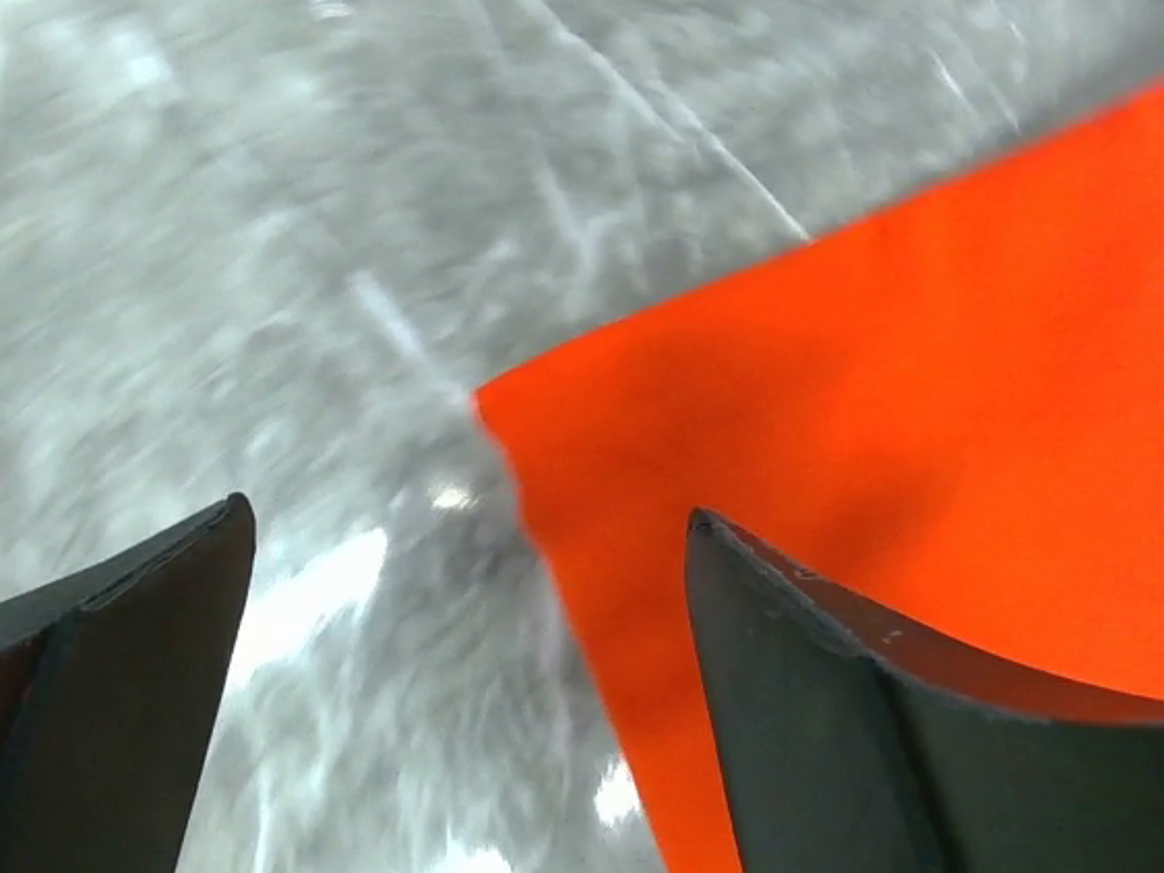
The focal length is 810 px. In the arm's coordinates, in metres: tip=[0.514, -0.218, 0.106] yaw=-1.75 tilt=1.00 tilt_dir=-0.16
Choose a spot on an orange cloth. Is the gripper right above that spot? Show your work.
Orange cloth: pixel (919, 400)
Where the gripper would land: (491, 523)
Error right in the image ≈ 0.118 m
Error up in the image ≈ 0.035 m
Image right, in the arm's axes = (cos(yaw), sin(yaw)) = (cos(-1.75), sin(-1.75)) = (-0.178, -0.984)
Image up, in the arm's axes = (-sin(yaw), cos(yaw)) = (0.984, -0.178)
Move = error right × image right + error up × image up = 0.118 × (-0.178, -0.984) + 0.035 × (0.984, -0.178) = (0.013, -0.122) m
New position = tip + move = (0.514, -0.218) + (0.013, -0.122) = (0.527, -0.340) m
Length of the move = √(0.013² + (-0.122)²) = 0.123 m
Lined up (within 0.02 m)? 0.123 ≥ 0.02, so no
